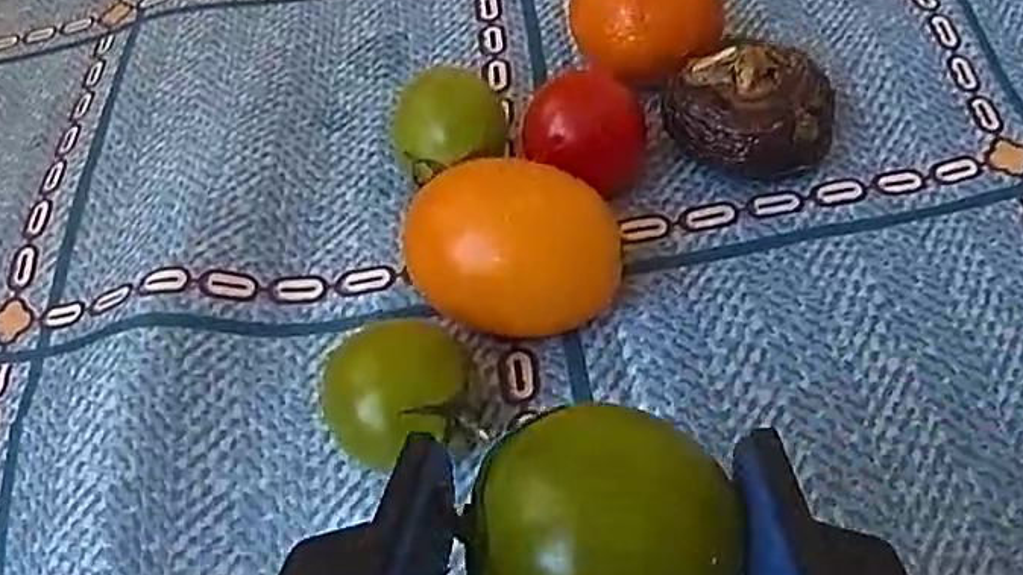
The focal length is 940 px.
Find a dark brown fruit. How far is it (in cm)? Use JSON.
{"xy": [749, 103], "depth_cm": 20.9}
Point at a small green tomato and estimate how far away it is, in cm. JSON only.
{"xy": [390, 387], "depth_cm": 16.0}
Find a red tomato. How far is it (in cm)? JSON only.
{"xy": [582, 128], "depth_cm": 20.8}
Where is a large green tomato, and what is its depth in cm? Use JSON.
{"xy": [610, 536], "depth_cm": 10.0}
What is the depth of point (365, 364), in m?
0.16
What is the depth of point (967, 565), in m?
0.15
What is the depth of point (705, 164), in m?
0.23
